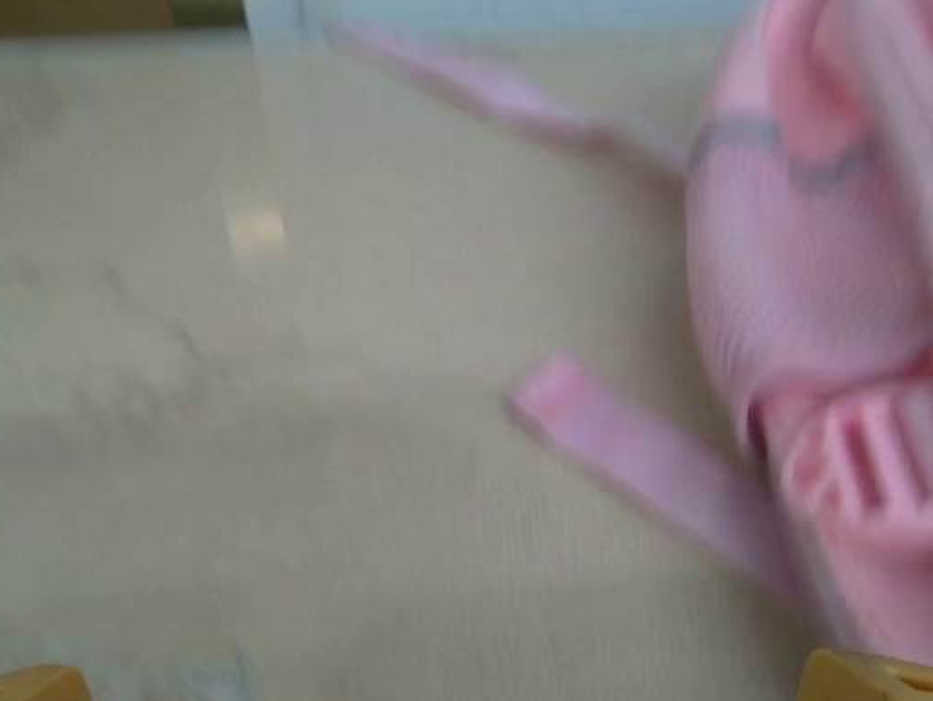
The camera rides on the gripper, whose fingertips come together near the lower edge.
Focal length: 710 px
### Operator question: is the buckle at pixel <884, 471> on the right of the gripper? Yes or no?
Yes.

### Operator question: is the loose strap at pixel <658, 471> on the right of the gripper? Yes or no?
Yes.

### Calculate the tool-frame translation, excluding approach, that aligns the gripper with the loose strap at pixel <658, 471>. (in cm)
Right by 5.9 centimetres, then down by 2.2 centimetres.

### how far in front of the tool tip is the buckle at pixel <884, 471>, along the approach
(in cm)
5.0 centimetres.

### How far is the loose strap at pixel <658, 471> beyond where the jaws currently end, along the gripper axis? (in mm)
97 millimetres.

